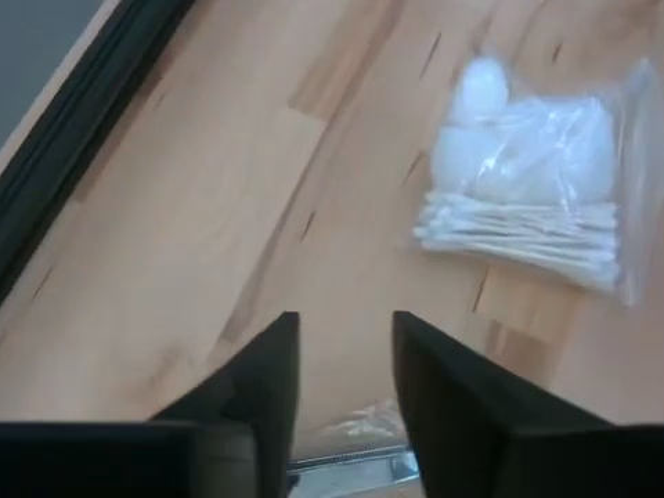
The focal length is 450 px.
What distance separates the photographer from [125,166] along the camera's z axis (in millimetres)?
207

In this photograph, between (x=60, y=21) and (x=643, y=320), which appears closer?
(x=643, y=320)

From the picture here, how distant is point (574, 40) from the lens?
0.747ft

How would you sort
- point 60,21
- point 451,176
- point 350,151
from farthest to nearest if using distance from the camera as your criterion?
point 60,21 → point 350,151 → point 451,176

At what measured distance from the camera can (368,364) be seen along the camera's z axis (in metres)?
0.183

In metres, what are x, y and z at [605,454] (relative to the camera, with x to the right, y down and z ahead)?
(0.025, 0.019, 0.042)

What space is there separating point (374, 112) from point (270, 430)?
0.179 metres

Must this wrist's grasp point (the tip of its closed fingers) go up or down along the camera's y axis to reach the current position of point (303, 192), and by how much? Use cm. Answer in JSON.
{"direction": "up", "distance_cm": 4.6}

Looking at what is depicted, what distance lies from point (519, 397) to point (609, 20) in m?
0.243

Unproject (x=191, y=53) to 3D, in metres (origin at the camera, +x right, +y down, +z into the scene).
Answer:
(-0.071, -0.099, 0.224)

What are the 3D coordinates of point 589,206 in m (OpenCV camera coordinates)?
(0.099, -0.016, 0.177)

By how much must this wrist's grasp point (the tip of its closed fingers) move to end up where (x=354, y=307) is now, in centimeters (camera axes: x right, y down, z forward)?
(0.4, 0.5, 8.0)

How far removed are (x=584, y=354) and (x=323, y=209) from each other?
124 mm

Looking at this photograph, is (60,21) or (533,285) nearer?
(533,285)

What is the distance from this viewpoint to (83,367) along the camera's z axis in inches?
7.15

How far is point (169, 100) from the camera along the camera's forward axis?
8.53 inches

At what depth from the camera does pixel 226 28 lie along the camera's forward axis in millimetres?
228

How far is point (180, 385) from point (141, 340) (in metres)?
0.025

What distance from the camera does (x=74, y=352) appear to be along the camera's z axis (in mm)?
183

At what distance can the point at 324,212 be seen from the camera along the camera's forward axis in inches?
7.93

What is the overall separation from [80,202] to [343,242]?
0.123 m

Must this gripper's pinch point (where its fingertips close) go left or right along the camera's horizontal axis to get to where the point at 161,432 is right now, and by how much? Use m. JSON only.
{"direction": "left", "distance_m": 0.018}

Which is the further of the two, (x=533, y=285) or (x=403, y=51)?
(x=403, y=51)

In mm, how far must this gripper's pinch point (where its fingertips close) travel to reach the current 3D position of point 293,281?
86

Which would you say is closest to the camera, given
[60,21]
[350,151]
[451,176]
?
[451,176]

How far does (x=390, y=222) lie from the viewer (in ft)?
0.658

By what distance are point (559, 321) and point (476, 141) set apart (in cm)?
8.3
